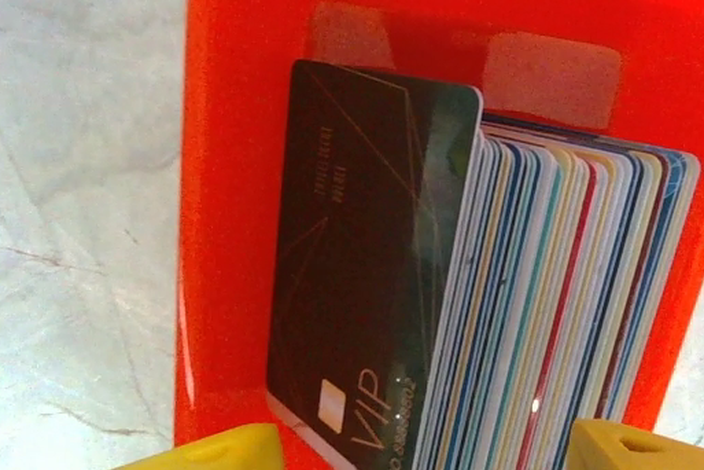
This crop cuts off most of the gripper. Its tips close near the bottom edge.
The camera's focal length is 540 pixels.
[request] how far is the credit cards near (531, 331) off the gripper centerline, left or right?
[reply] right: 2.1 centimetres
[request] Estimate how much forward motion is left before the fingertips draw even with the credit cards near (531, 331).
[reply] 1.9 centimetres
